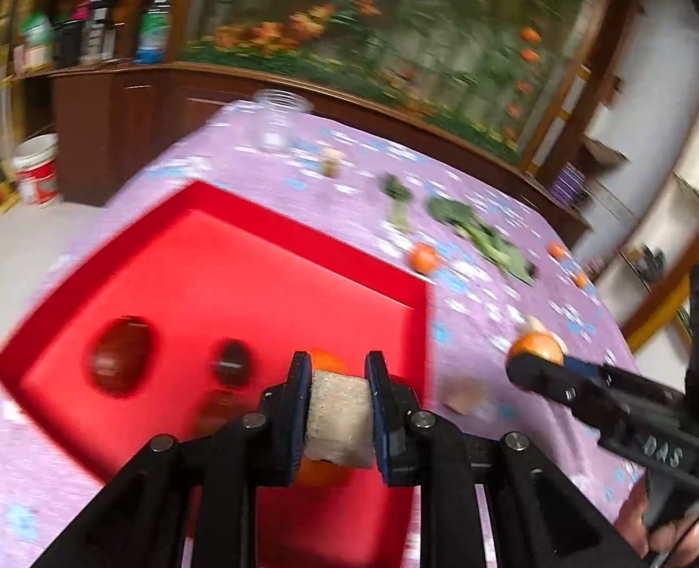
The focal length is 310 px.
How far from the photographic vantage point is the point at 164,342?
0.544ft

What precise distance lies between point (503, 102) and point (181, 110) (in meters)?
1.528

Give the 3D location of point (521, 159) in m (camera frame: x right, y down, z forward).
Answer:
(0.916, -0.652, 1.351)

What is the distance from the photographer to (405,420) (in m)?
0.081

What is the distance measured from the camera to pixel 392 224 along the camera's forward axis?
383 mm

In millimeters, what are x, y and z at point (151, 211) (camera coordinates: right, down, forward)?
(-152, -56, 197)

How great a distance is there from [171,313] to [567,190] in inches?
71.02

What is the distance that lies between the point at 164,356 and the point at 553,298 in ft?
1.720

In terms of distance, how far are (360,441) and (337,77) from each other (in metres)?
1.382

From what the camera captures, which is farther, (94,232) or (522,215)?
(522,215)

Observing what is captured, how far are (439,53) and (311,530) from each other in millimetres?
1542

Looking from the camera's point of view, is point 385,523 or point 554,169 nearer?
point 385,523

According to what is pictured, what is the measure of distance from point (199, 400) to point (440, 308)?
234 millimetres

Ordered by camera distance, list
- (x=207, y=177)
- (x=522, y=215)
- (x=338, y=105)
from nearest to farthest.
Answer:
(x=207, y=177) < (x=522, y=215) < (x=338, y=105)

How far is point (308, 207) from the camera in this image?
1.129 feet

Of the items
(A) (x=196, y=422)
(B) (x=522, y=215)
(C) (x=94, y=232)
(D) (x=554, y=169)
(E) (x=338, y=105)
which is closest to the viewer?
(A) (x=196, y=422)

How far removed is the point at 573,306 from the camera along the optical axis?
445 mm

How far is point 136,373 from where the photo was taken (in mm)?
131

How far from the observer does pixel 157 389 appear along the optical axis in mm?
144

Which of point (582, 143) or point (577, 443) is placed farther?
point (582, 143)

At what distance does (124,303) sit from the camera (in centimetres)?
16.8

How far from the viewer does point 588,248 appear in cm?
144.5

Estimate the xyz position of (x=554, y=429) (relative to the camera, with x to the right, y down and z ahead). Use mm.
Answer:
(205, 145, 232)
